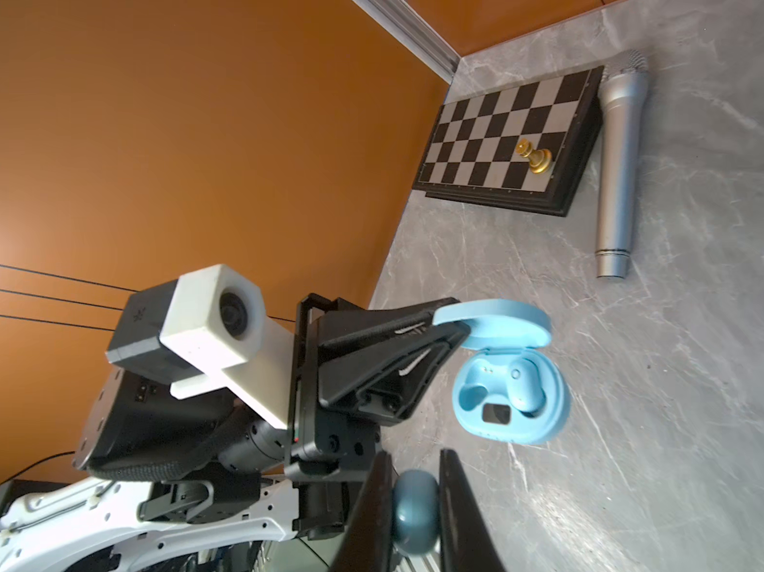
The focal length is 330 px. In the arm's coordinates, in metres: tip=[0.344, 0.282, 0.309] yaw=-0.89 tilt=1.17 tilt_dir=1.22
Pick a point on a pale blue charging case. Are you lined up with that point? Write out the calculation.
Pale blue charging case: pixel (510, 385)
Where the gripper would land, going straight down: (689, 450)
Error right in the image ≈ -0.006 m
Error up in the image ≈ 0.028 m
Image right, in the arm's axes = (cos(yaw), sin(yaw)) = (cos(-0.89), sin(-0.89)) = (0.629, -0.777)
Image up, in the arm's axes = (-sin(yaw), cos(yaw)) = (0.777, 0.629)
Move = error right · image right + error up · image up = -0.006 · (0.629, -0.777) + 0.028 · (0.777, 0.629) = (0.018, 0.022) m
Target = tip + move = (0.344, 0.282) + (0.018, 0.022) = (0.362, 0.304) m
Length of the move = √(0.018² + 0.022²) = 0.028 m
Lined up (within 0.02 m)? 0.028 ≥ 0.02, so no
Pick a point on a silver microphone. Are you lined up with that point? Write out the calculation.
Silver microphone: pixel (622, 89)
Where the gripper would land, going straight down: (689, 450)
Error right in the image ≈ 0.050 m (measured in the arm's xy plane; from this camera angle, the point appears left of the landing spot)
Error up in the image ≈ 0.320 m
Image right, in the arm's axes = (cos(yaw), sin(yaw)) = (cos(-0.89), sin(-0.89)) = (0.629, -0.777)
Image up, in the arm's axes = (-sin(yaw), cos(yaw)) = (0.777, 0.629)
Move = error right · image right + error up · image up = 0.050 · (0.629, -0.777) + 0.320 · (0.777, 0.629) = (0.280, 0.162) m
Target = tip + move = (0.344, 0.282) + (0.280, 0.162) = (0.624, 0.444) m
Length of the move = √(0.280² + 0.162²) = 0.323 m
Lined up (within 0.02 m)? 0.323 ≥ 0.02, so no
